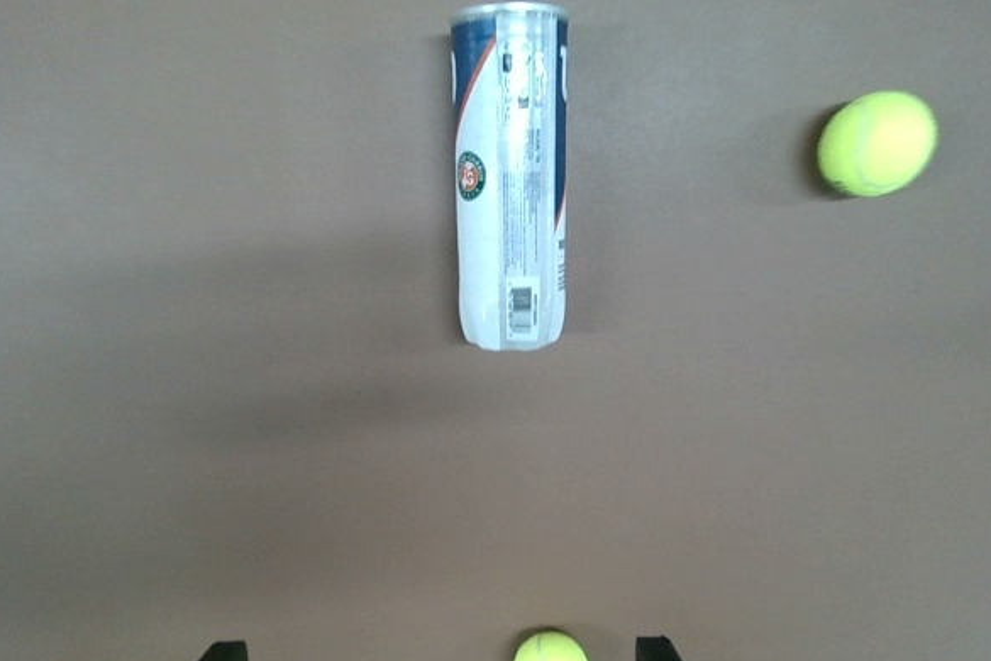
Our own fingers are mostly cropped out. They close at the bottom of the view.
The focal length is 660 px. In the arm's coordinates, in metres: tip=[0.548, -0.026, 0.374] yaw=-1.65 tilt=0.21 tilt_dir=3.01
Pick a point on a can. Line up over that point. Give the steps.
Can: at (510, 46)
Going straight down, the gripper lands at: (472, 333)
Offset right in the picture ≈ 0.027 m
Offset up in the picture ≈ 0.188 m
Picture right, in the arm's axes = (cos(yaw), sin(yaw)) = (cos(-1.65), sin(-1.65)) = (-0.079, -0.997)
Picture up, in the arm's axes = (-sin(yaw), cos(yaw)) = (0.997, -0.079)
Move = offset right · picture right + offset up · picture up = 0.027 · (-0.079, -0.997) + 0.188 · (0.997, -0.079) = (0.185, -0.042) m
New position = tip + move = (0.548, -0.026) + (0.185, -0.042) = (0.733, -0.068) m
Length of the move = √(0.185² + (-0.042)²) = 0.190 m
Lined up to begin with (within 0.02 m)? 0.190 ≥ 0.02, so no
